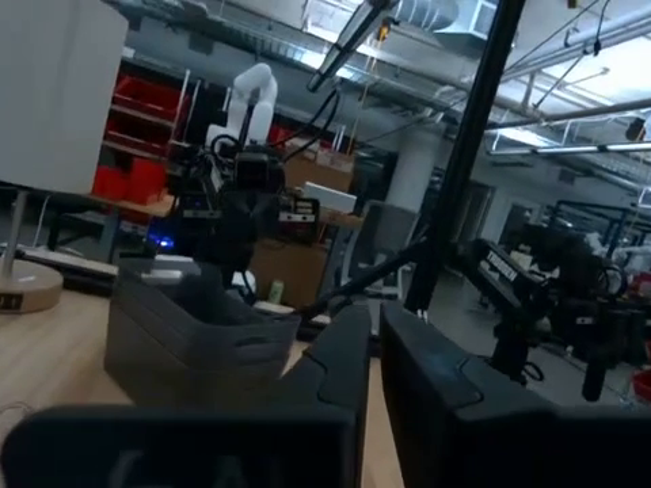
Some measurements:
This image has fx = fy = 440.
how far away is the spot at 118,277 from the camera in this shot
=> 503 mm
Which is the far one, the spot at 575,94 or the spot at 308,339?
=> The spot at 575,94
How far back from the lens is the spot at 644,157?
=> 5054 mm
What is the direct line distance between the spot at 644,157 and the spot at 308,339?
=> 5840 mm
